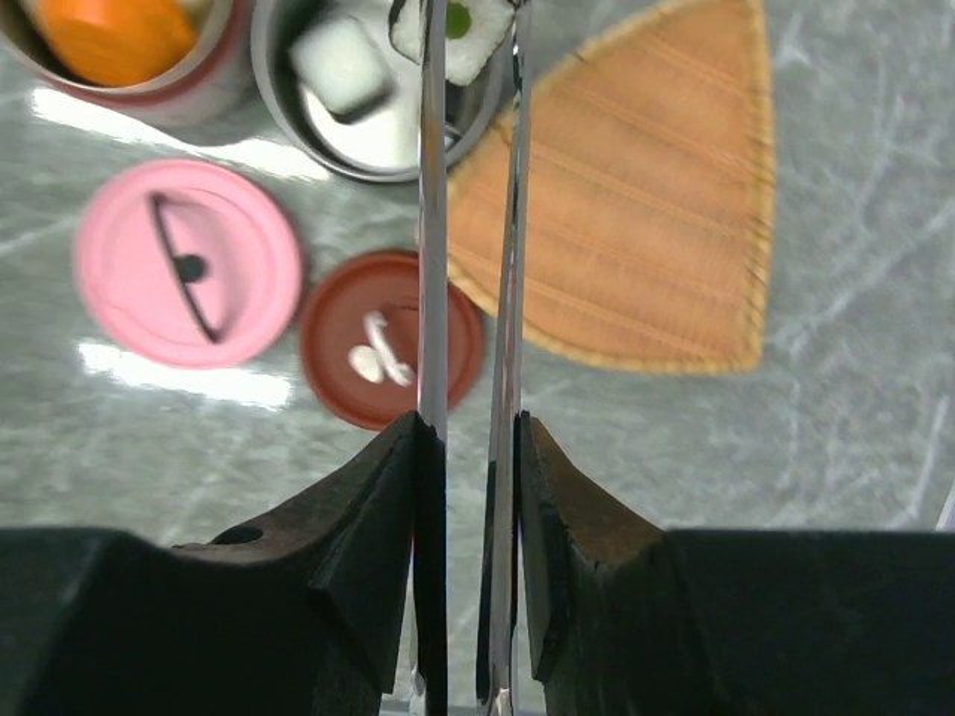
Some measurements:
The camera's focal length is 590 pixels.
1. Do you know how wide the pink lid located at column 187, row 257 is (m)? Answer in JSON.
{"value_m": 0.123}
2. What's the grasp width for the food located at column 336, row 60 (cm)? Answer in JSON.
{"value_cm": 4.2}
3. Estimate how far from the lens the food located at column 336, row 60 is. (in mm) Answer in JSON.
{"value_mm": 313}
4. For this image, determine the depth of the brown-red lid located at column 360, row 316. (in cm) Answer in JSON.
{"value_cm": 36.0}
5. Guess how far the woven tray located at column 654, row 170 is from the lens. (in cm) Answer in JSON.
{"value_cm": 37.2}
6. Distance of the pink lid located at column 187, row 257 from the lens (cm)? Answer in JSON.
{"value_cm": 33.4}
